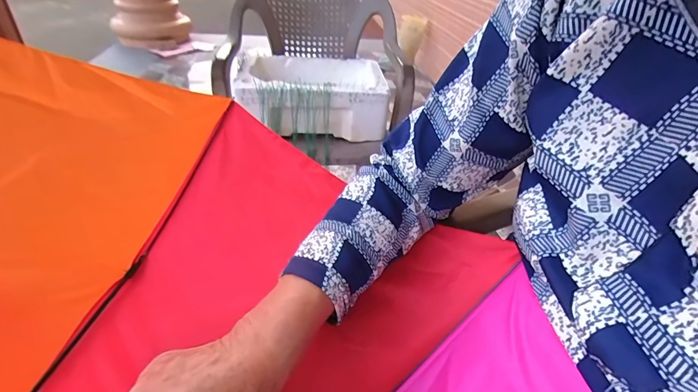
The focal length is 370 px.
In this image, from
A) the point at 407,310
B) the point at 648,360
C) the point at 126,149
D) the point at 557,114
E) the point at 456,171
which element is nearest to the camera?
the point at 648,360

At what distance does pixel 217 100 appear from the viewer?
1.490 ft

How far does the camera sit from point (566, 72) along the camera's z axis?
207mm

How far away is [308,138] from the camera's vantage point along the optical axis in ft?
2.996

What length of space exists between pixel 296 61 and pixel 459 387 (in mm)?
1012

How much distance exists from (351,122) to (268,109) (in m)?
0.199

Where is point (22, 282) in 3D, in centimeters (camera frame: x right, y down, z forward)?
(-25.8, 6.8, 29.6)

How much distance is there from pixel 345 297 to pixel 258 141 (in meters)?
0.230

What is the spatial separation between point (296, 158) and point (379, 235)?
0.167m

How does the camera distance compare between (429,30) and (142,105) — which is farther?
(429,30)

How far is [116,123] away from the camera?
0.394 m

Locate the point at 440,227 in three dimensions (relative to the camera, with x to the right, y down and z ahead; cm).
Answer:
(9.0, 3.1, 36.9)

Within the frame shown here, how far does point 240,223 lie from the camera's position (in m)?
0.426

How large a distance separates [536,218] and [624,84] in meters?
0.089

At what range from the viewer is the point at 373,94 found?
0.860 m

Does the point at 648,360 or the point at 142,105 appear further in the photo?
the point at 142,105

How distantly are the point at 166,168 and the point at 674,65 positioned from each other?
0.444 metres

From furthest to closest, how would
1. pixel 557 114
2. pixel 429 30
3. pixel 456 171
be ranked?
pixel 429 30 → pixel 456 171 → pixel 557 114

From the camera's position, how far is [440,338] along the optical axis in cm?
32.7

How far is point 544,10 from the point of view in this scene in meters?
0.216

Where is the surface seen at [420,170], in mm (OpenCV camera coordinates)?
(60, -22, 316)

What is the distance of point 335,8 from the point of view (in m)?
1.059

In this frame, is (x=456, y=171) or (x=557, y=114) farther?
(x=456, y=171)
